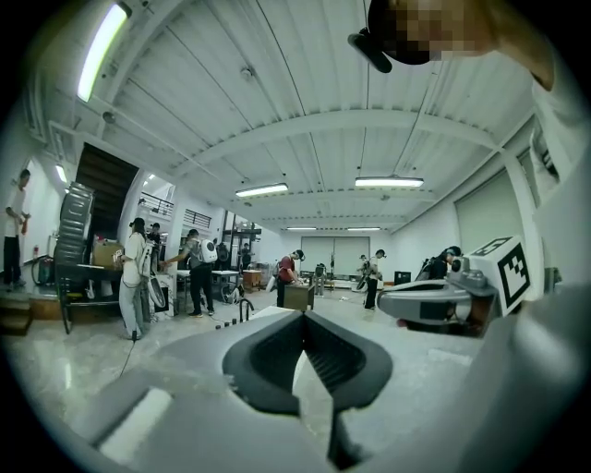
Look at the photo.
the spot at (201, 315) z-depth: 7 ft
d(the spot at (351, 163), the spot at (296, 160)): 3 ft
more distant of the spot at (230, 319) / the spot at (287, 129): the spot at (230, 319)
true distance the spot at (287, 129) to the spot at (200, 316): 11 ft
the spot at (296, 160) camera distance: 7 ft
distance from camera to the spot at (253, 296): 13 ft
